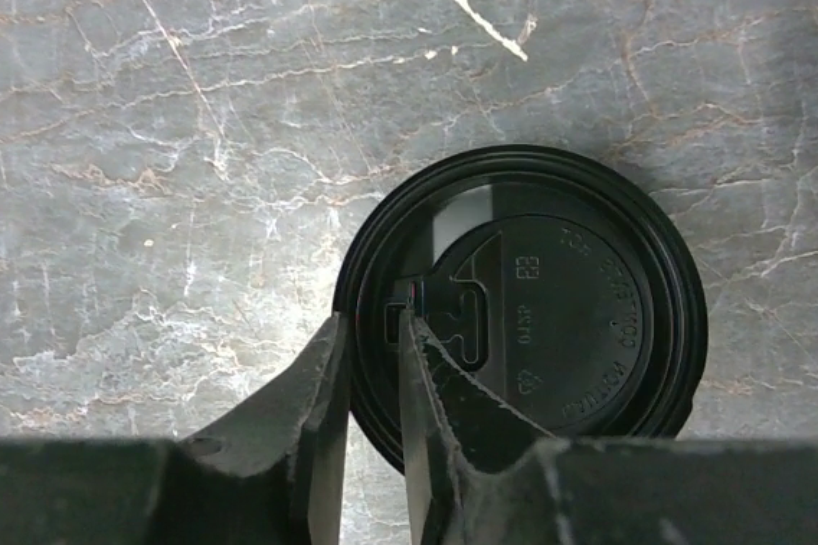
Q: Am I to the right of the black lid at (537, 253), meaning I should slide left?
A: nope
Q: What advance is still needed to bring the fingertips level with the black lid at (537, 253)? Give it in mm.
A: 22 millimeters along the approach axis.
